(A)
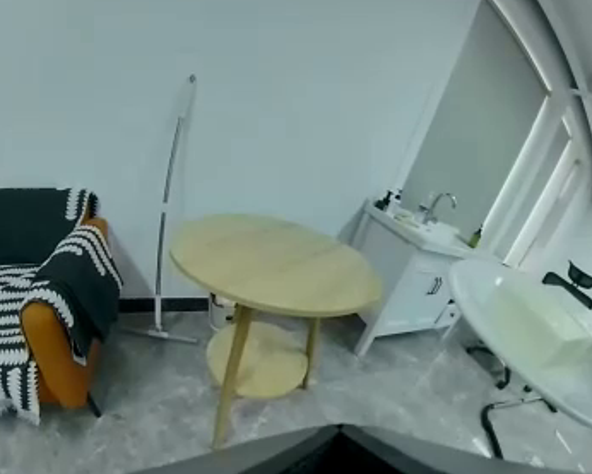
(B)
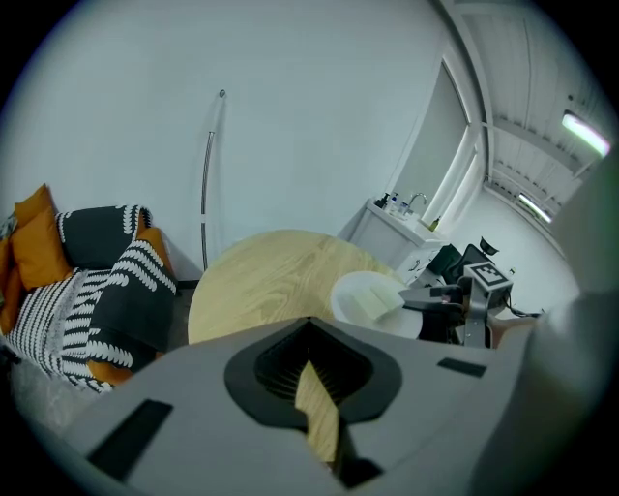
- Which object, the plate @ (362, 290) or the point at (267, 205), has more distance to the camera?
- The point at (267, 205)
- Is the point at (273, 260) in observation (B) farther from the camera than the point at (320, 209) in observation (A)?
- No
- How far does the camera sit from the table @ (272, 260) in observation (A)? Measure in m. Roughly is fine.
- ~0.6 m
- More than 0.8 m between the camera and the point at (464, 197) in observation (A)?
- Yes
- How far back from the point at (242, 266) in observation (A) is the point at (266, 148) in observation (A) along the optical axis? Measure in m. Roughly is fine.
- ~0.6 m
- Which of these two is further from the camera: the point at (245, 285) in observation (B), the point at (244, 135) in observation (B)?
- The point at (244, 135) in observation (B)
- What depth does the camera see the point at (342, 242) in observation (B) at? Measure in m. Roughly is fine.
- ~0.6 m
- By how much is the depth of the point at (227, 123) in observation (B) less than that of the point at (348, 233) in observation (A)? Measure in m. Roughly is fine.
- 1.1 m
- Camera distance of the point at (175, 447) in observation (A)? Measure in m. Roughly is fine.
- ~0.7 m
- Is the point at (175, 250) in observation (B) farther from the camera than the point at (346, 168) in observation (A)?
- No
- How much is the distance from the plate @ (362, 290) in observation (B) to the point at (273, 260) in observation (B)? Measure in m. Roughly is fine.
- ~0.2 m
